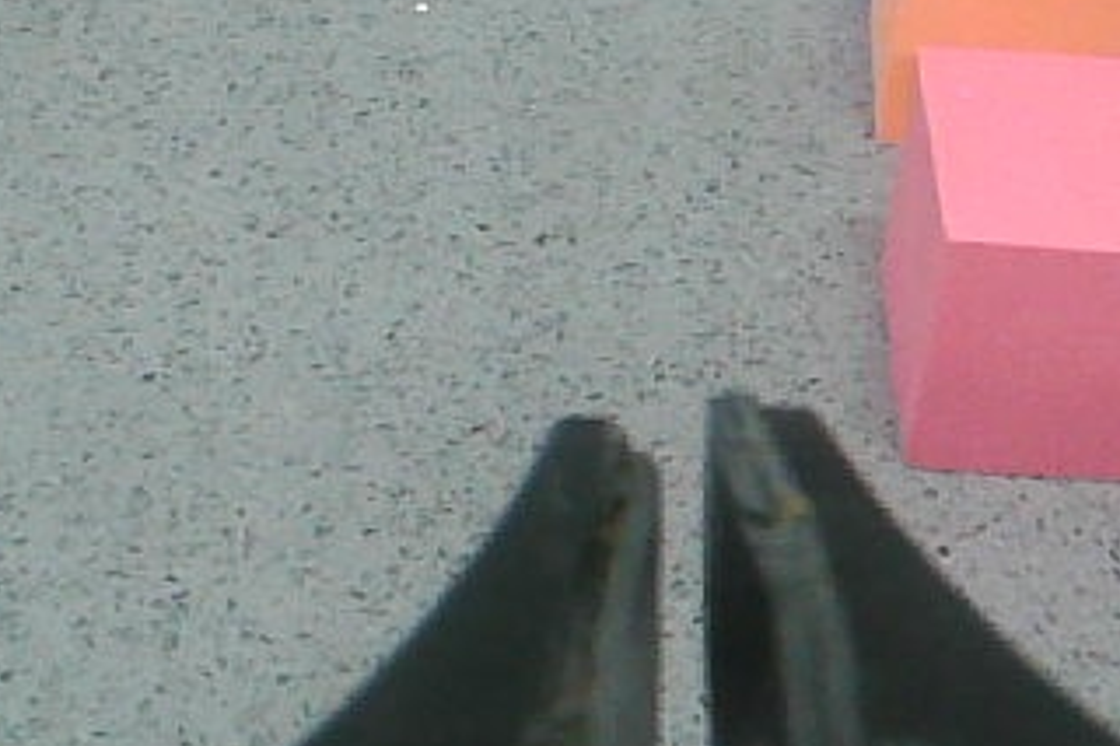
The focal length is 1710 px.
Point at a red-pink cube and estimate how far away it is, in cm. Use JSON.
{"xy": [1083, 260], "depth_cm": 30.4}
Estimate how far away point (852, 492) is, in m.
0.10
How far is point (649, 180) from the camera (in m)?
0.41
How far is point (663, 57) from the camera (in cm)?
44.7
